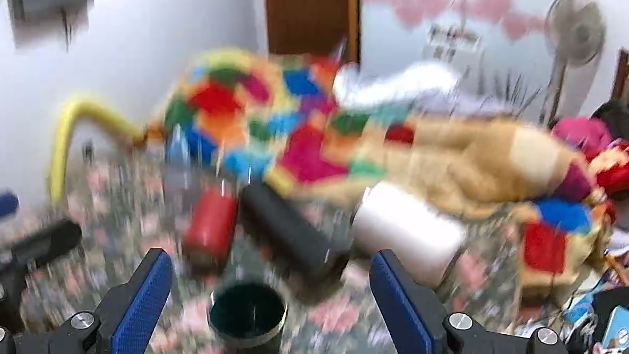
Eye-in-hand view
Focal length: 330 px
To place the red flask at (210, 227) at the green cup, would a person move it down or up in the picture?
Down
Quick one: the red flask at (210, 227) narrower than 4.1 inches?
Yes
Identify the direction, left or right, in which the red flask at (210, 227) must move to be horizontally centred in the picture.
Right
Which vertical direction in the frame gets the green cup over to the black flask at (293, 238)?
Up
